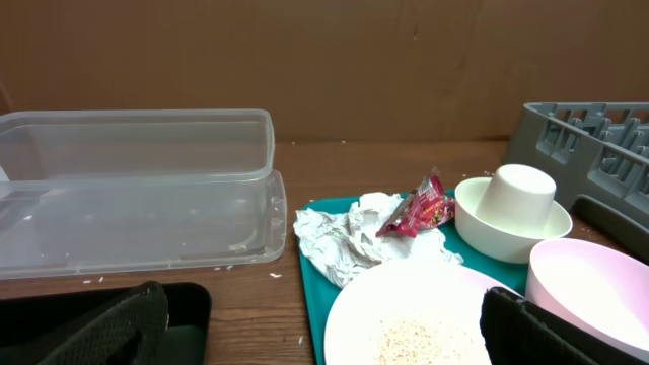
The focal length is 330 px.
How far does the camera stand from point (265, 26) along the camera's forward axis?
51.7cm

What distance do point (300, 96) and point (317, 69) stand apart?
0.056 m

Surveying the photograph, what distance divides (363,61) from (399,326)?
1.433 ft

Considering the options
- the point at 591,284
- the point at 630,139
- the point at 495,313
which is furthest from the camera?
the point at 630,139

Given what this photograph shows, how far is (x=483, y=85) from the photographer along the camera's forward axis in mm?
612

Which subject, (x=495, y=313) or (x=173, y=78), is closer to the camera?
(x=495, y=313)

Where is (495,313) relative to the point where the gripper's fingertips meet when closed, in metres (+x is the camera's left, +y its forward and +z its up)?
(-0.047, -0.007, -0.002)

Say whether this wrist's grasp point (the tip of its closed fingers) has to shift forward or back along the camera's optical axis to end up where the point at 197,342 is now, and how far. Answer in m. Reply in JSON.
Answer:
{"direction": "forward", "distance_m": 0.165}

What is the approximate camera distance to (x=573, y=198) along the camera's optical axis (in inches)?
17.29

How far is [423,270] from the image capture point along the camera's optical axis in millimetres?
310

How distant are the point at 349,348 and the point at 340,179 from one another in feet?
0.922

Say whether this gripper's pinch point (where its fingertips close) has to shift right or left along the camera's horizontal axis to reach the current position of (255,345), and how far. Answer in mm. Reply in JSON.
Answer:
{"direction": "left", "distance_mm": 56}

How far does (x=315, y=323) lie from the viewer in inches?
10.66

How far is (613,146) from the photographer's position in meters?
0.400

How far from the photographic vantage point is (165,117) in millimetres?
426

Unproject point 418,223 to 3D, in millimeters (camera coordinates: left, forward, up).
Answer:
(-98, 350, -42)

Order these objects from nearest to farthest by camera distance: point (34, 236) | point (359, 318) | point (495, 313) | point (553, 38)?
point (495, 313) < point (359, 318) < point (34, 236) < point (553, 38)

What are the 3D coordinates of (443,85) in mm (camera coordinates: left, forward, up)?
(-215, 601, 180)

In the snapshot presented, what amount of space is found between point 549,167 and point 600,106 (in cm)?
19.0

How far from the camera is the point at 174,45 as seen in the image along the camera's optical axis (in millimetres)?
516

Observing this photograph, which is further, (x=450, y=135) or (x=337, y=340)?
(x=450, y=135)

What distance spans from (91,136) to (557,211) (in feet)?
1.865

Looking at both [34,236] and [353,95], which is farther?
[353,95]

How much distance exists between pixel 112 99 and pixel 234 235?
38.0 centimetres

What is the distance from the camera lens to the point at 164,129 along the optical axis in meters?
0.433

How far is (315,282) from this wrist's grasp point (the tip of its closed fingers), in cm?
23.0

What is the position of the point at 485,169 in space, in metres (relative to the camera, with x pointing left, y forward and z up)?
(-0.264, 0.545, 0.023)
